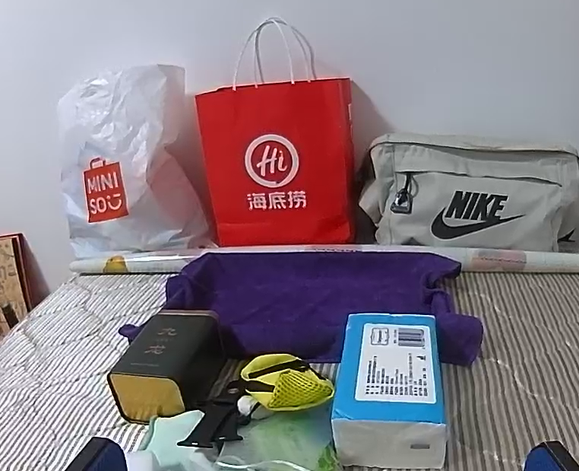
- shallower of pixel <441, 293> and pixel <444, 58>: pixel <441, 293>
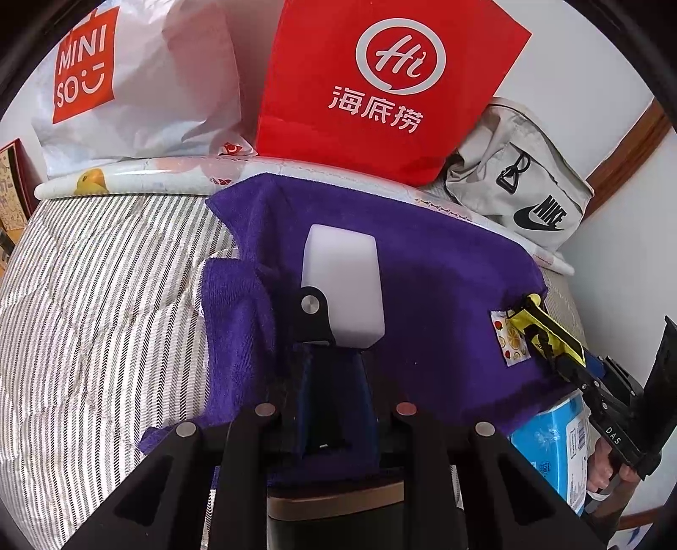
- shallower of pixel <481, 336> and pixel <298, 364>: pixel <298, 364>
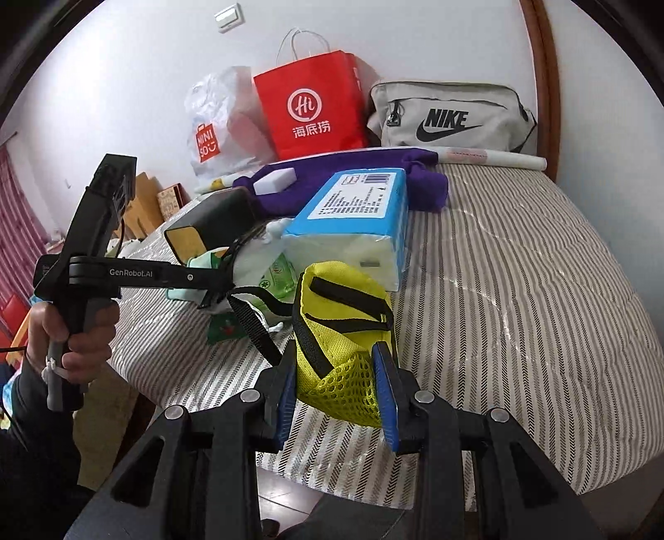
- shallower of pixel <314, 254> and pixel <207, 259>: pixel <314, 254>
